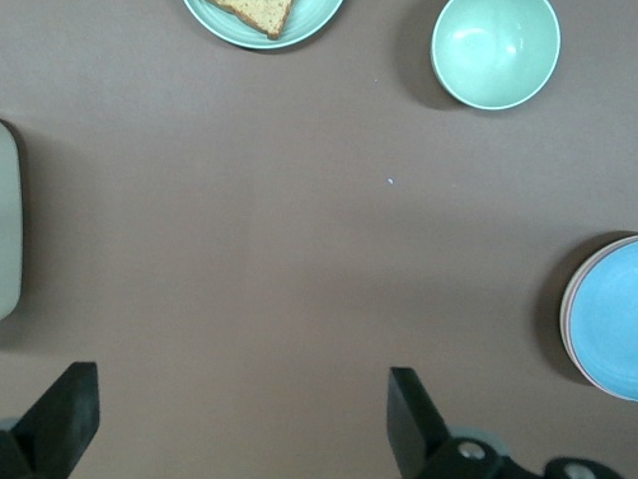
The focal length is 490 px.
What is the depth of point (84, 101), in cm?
57.3
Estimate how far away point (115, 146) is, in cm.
58.0
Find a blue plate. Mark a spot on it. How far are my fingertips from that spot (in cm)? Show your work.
Where the fingertips would meet: pixel (243, 393), depth ~ 16.4 cm
Blue plate: pixel (619, 319), depth ~ 59.1 cm
Ahead = object depth - fingertip depth = 59.1 - 16.4 = 42.7 cm
Right of the fingertips ~ 42.8 cm
Down from the fingertips ~ 7.3 cm
Distance = sqrt(ahead**2 + right**2 + down**2) = sqrt(42.7**2 + 42.8**2 + 7.3**2) = 60.9 cm
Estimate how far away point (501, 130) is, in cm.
57.7
